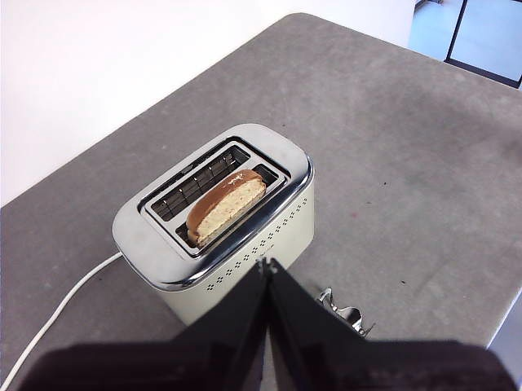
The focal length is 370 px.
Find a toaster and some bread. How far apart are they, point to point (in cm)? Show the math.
Toaster: at (191, 276), depth ≈ 39.8 cm
Bread: at (243, 187), depth ≈ 40.7 cm
Offset in the image plane ≈ 11.1 cm
Depth offset = 40.7 − 39.8 = 0.9 cm
Distance = √(offset in the image plane² + depth offset²) = √(11.1² + 0.9²) = 11.1 cm
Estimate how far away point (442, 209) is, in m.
0.617
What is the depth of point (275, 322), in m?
0.104
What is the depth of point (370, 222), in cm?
61.8
